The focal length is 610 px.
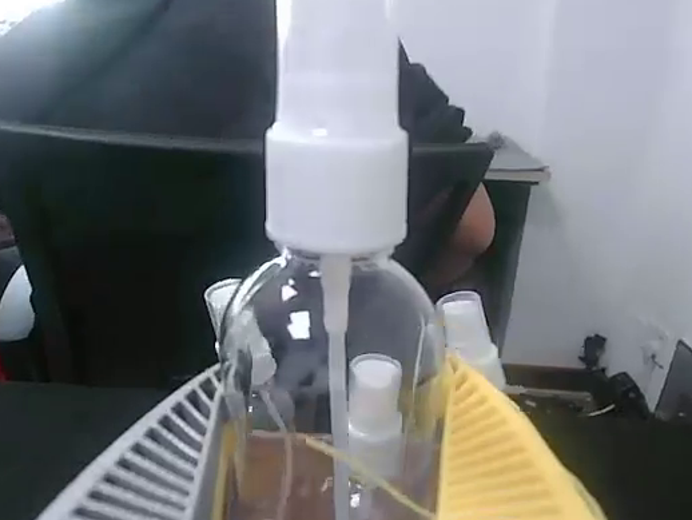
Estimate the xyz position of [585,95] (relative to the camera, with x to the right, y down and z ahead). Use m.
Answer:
(0.566, -0.388, 1.463)

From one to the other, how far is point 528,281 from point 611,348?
0.262m

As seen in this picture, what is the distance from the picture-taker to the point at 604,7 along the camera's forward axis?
4.625 ft

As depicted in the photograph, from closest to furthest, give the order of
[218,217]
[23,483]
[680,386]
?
[23,483] → [218,217] → [680,386]

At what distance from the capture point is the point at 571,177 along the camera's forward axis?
151.0cm

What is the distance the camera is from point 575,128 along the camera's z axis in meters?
1.487

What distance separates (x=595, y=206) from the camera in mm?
1500

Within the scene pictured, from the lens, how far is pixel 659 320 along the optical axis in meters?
1.359

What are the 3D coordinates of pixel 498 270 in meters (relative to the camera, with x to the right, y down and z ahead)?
(0.387, 0.027, 1.546)

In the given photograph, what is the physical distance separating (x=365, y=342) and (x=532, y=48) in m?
1.557

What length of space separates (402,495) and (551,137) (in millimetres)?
1530

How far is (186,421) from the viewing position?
0.336 ft

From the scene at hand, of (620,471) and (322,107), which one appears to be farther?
(620,471)

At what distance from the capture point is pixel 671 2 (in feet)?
4.143

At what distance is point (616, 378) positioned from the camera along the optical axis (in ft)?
4.972

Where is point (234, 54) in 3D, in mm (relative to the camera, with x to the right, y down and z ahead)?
(-105, -192, 573)

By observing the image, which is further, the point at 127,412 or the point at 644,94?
the point at 644,94

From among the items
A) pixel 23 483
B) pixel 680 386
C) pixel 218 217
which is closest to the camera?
pixel 23 483

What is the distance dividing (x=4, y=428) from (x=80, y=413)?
0.158ft

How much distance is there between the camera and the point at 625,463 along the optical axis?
0.413 meters

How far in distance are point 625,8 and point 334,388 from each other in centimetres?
152.2

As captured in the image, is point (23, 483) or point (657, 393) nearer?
point (23, 483)

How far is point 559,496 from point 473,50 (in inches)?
61.55
